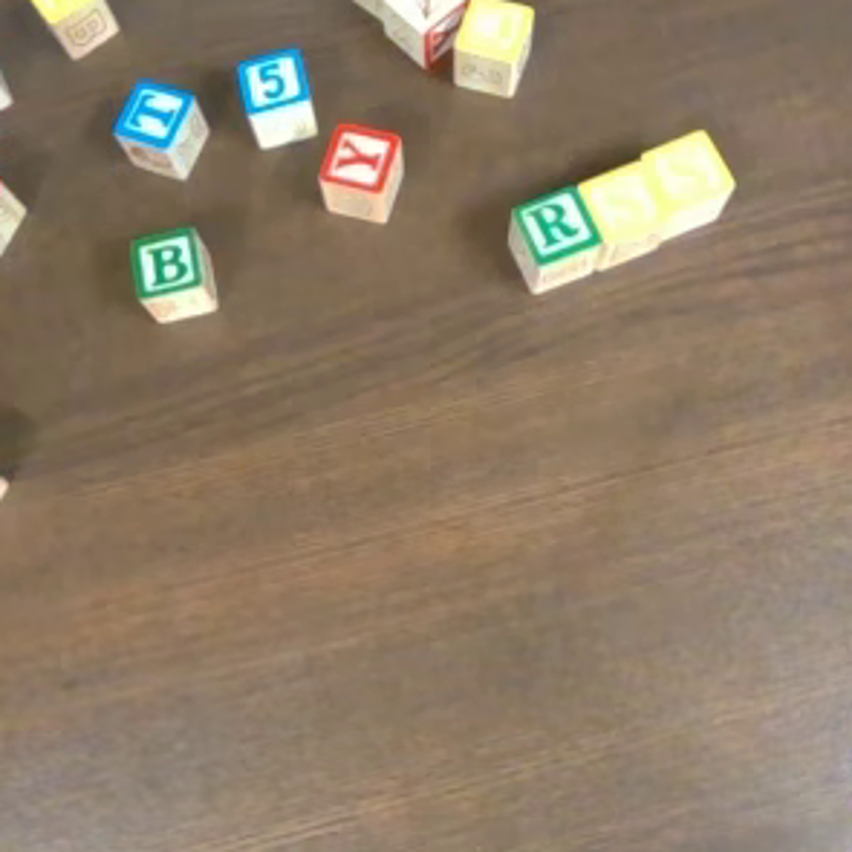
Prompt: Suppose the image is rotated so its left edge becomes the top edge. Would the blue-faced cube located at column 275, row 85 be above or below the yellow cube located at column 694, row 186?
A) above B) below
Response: A)

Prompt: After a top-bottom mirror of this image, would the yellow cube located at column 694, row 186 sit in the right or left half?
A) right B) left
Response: A)

